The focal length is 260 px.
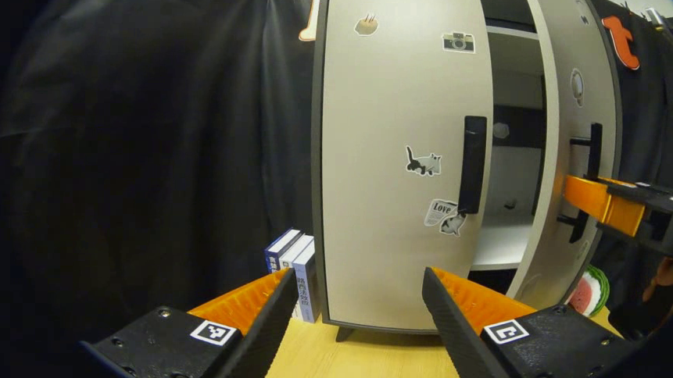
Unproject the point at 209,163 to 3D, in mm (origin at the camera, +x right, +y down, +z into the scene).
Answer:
(-370, -74, 659)

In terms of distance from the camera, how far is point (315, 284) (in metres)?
0.622

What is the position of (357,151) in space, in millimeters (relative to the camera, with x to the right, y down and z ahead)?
(30, -62, 356)

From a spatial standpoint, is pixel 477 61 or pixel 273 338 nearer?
pixel 273 338

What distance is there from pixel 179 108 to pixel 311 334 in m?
0.762

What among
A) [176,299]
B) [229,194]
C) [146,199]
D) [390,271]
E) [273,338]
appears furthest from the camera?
[229,194]

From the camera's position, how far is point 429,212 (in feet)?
1.148

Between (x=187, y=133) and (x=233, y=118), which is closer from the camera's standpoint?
(x=187, y=133)

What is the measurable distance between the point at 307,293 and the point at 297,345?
0.623 ft

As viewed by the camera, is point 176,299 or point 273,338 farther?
point 176,299

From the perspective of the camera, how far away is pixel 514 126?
1.634 feet

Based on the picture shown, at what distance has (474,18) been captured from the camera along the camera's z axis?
0.795 ft

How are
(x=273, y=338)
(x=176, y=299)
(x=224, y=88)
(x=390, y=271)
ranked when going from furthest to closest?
(x=224, y=88) > (x=176, y=299) > (x=390, y=271) > (x=273, y=338)

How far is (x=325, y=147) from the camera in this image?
0.369 m

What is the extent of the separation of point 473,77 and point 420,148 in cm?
14.0

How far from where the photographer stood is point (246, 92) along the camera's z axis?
771 millimetres

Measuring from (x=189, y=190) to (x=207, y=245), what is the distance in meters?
0.199

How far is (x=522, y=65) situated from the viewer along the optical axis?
1.240 feet

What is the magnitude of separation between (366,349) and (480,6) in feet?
2.800

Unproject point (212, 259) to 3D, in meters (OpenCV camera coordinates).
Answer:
(-0.385, 0.255, 0.679)

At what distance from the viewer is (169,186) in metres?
0.522

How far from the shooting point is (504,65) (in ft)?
1.315

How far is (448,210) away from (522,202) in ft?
1.302
